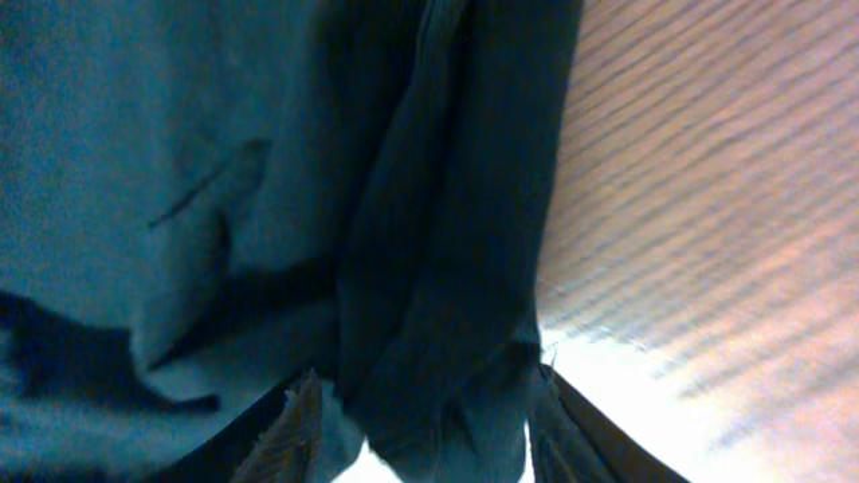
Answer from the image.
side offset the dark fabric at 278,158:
left 4.2 centimeters
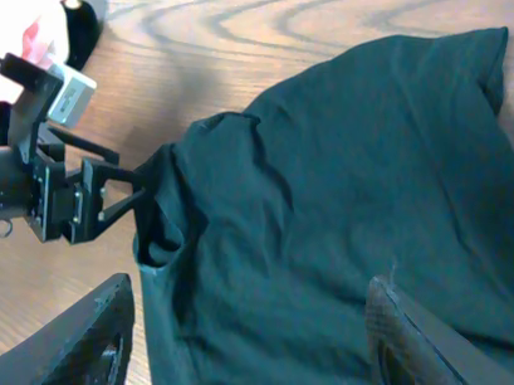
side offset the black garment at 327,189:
right 6.3 centimeters
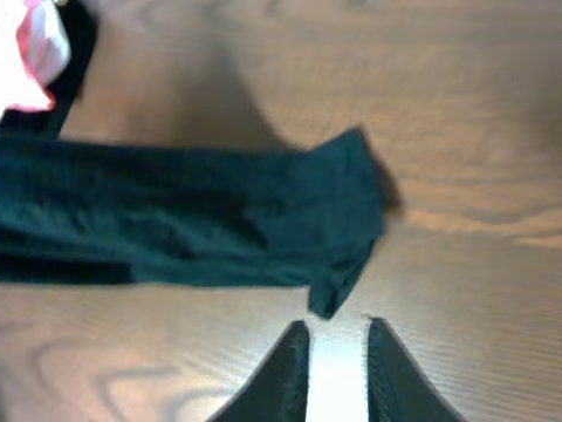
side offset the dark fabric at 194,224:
left 13.6 centimeters
